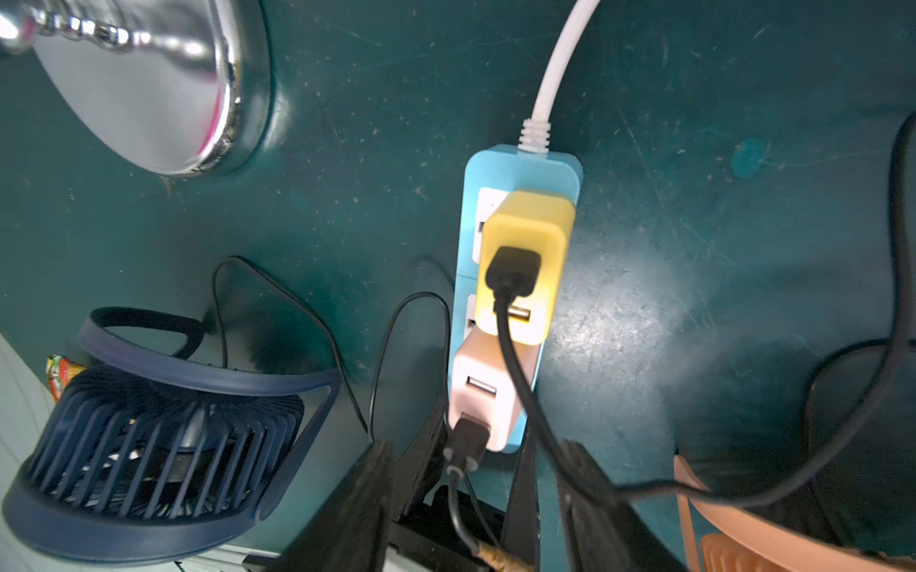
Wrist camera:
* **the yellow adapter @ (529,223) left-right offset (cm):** right by 2
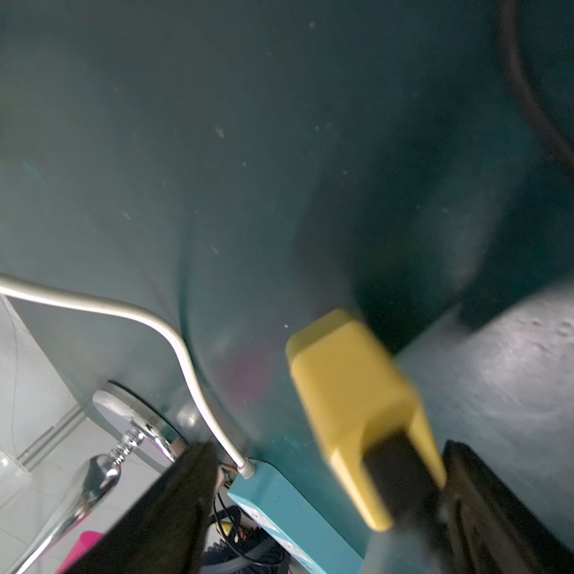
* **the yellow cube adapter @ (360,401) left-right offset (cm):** right by 1
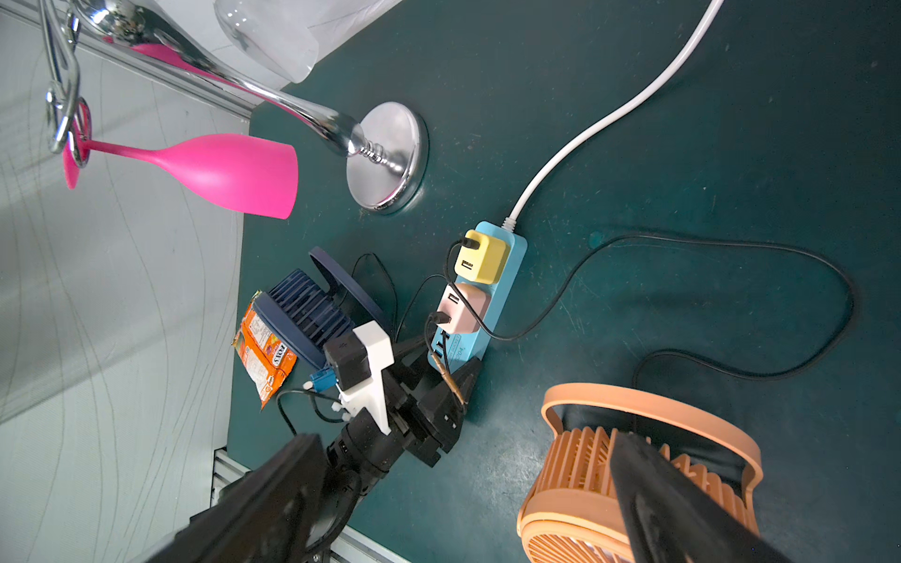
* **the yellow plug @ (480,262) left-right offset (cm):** right by 2
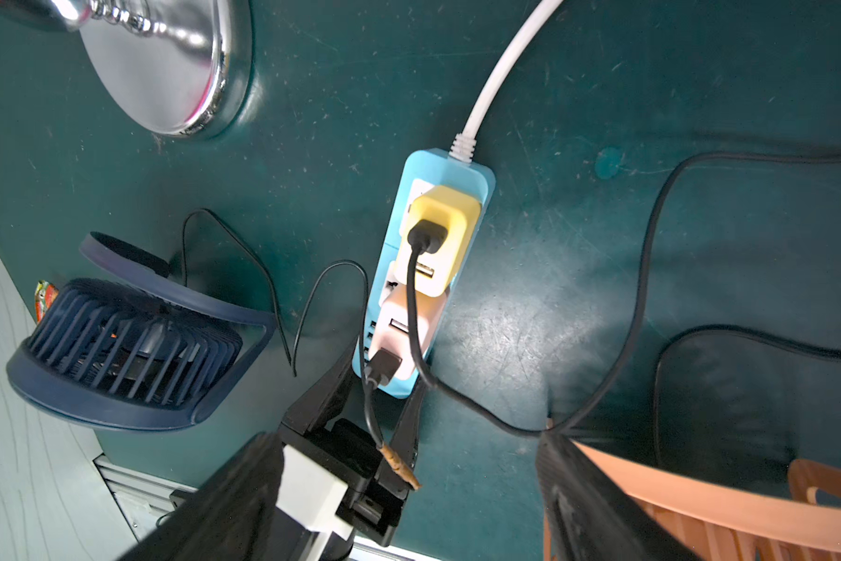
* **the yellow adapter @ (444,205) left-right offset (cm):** right by 2
